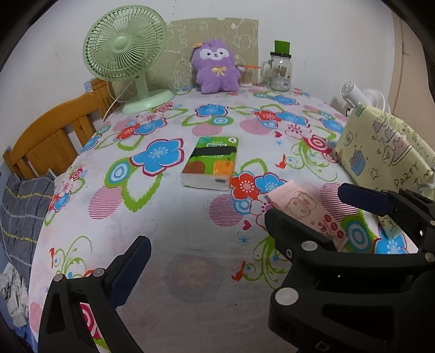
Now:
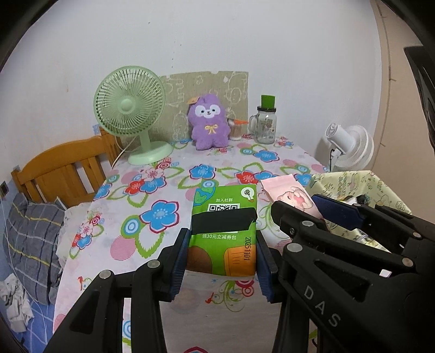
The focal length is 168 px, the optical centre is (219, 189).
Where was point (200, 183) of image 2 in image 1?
[210, 119]
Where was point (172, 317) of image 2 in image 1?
[175, 308]
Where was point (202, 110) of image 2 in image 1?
[209, 53]
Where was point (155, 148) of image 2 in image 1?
[154, 94]
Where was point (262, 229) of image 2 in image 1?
[299, 168]
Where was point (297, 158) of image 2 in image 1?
[318, 106]
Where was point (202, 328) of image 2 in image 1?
[228, 324]
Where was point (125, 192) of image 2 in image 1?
[116, 138]
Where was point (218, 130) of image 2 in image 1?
[228, 72]
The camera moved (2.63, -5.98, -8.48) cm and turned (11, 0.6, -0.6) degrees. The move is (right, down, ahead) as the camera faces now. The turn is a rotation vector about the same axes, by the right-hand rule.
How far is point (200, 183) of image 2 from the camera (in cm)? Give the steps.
Same point in image 1: (210, 119)
Lens distortion: too large to triangulate
Estimated depth ≈ 41.4 cm
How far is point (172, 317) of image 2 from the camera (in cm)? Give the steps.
Same point in image 1: (175, 308)
Lens distortion: too large to triangulate
Estimated depth ≈ 16.8 cm
